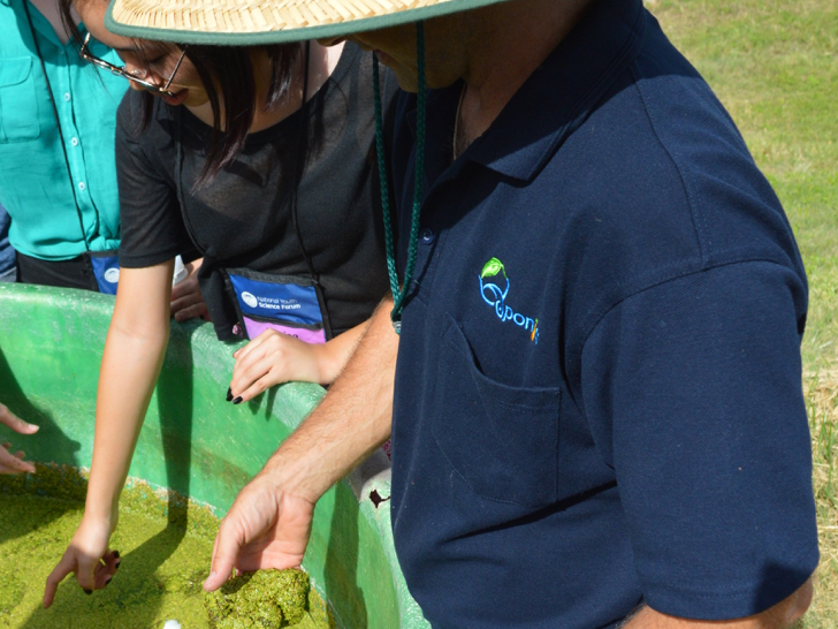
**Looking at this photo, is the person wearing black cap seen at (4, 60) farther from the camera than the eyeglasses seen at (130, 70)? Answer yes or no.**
yes

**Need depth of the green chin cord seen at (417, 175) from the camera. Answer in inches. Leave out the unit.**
48.3

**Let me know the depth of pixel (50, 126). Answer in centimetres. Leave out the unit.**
185.2

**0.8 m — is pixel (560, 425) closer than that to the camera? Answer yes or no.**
no

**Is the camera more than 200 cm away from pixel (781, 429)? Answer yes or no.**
no

